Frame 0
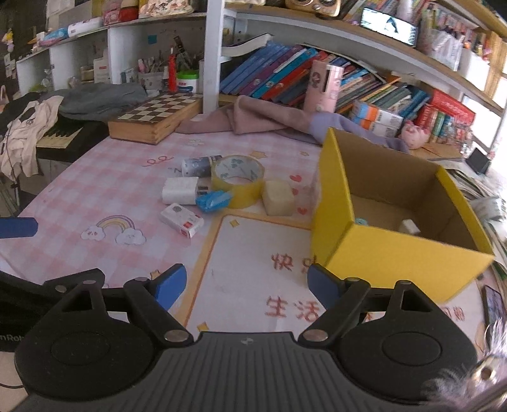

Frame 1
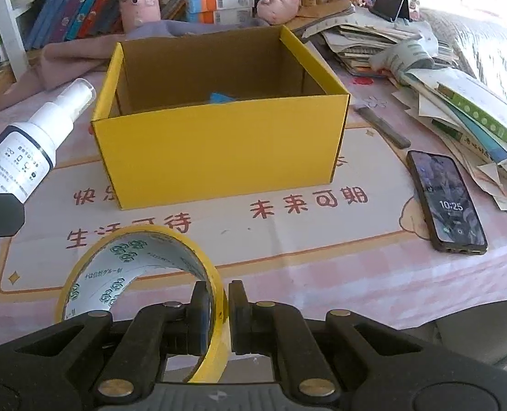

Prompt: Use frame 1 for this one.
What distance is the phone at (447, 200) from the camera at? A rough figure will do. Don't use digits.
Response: Thirty-seven centimetres.

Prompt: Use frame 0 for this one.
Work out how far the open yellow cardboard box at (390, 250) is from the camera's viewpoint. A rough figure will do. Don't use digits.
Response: Twenty centimetres.

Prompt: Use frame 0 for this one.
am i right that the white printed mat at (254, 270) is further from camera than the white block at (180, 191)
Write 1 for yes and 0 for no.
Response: 0

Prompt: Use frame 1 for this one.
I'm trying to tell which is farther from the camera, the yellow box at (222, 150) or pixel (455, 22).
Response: Pixel (455, 22).

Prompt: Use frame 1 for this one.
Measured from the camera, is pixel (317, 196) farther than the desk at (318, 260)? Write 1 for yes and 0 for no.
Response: 1

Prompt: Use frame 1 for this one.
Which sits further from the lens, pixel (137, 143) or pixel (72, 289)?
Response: Pixel (137, 143).

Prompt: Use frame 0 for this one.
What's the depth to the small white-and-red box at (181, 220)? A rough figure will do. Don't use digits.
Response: Thirty-one centimetres.

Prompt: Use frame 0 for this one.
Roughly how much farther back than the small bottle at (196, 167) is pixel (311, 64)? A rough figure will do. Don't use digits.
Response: Fourteen centimetres.

